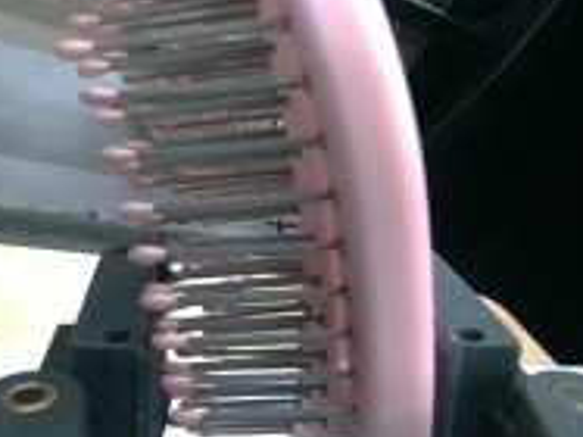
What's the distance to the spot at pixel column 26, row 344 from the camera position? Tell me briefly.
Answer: Maybe 27.2 centimetres.
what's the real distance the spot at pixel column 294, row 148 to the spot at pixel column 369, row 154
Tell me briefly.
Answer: Around 1.0 centimetres.
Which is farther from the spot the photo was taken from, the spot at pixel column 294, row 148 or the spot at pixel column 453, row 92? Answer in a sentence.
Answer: That would be the spot at pixel column 453, row 92.
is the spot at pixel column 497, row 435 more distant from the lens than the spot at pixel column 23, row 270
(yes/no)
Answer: no
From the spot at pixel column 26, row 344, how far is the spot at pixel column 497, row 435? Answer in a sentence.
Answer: The distance is about 23.5 centimetres.
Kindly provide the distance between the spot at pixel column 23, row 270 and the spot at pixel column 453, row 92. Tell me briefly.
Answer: Straight line: 117.4 centimetres.
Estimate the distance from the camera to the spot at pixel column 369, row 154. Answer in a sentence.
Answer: The spot at pixel column 369, row 154 sits about 7.3 centimetres away.
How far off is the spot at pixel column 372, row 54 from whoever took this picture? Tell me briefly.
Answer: 7.3 centimetres from the camera.
